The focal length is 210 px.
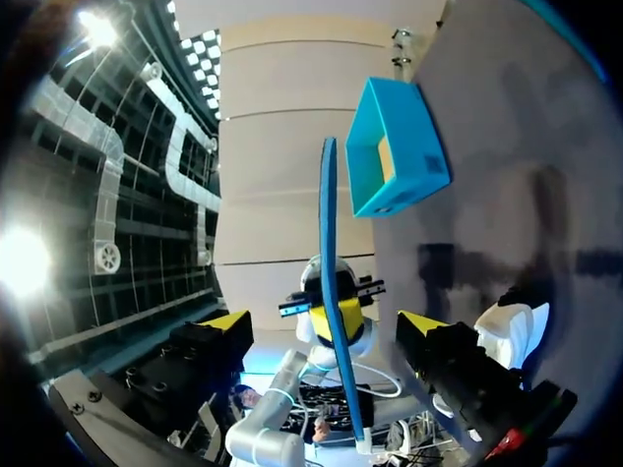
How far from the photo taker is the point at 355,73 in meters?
1.548

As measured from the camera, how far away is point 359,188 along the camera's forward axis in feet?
2.391

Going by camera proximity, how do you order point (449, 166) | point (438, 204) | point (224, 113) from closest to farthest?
point (449, 166) → point (438, 204) → point (224, 113)

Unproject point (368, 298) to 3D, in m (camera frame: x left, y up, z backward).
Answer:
(-0.074, -0.085, -0.255)

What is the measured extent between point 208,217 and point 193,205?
32.55 inches

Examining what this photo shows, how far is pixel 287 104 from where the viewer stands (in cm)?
167.9

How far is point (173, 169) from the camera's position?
13.432 feet

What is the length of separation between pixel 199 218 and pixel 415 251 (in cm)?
599.7

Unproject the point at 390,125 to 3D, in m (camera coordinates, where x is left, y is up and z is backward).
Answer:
(-0.162, 0.230, -0.371)

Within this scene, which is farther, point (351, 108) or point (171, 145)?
point (171, 145)

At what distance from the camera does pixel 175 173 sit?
419.2cm

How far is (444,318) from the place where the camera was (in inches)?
15.50

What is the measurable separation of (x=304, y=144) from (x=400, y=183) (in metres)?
1.599

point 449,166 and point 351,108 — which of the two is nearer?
point 449,166

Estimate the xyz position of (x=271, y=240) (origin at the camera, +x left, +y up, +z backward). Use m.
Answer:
(0.341, -0.057, -1.727)

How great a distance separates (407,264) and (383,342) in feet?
1.512

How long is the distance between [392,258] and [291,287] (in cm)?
116.3

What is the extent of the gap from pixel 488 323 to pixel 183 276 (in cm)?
622.1

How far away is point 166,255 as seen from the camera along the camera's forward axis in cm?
427.2

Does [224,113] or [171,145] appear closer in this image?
[224,113]

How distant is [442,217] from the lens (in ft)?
1.345

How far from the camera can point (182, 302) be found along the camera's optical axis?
187.54 inches

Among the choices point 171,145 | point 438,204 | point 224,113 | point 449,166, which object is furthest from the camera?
point 171,145
